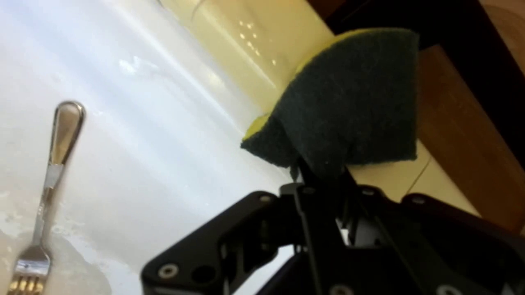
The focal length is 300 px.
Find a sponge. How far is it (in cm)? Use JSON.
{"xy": [339, 122], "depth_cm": 12.6}
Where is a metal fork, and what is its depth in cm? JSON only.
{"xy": [33, 263], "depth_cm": 27.7}
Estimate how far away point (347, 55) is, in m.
0.114
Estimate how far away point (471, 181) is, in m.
1.386
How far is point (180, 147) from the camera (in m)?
0.316
